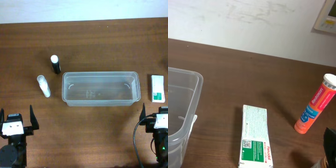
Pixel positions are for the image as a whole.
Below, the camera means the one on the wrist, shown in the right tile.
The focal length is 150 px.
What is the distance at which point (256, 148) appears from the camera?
241 millimetres

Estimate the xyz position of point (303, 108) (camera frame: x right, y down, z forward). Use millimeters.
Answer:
(135, 65, 409)

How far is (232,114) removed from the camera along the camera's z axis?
32.4 centimetres

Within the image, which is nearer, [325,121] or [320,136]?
[320,136]

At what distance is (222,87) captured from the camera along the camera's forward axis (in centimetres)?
38.9

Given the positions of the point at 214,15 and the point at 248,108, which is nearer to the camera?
the point at 248,108

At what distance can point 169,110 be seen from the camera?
281 mm

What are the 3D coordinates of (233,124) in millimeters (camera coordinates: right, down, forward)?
(-38, 81, 304)

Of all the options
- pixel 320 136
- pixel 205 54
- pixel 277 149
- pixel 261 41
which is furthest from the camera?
pixel 261 41

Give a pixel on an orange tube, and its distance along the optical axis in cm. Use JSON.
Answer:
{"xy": [320, 103], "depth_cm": 28.6}

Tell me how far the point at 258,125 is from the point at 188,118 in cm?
14.0

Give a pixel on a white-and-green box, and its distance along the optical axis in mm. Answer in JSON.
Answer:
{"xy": [255, 136], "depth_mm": 256}

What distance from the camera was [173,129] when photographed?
0.836 ft

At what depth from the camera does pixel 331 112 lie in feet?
1.413

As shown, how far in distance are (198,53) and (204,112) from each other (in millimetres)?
274

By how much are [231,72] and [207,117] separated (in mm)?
195

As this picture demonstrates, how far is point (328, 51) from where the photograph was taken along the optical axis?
2.219 ft

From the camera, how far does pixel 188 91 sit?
0.838 feet

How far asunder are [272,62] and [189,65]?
31.2 centimetres
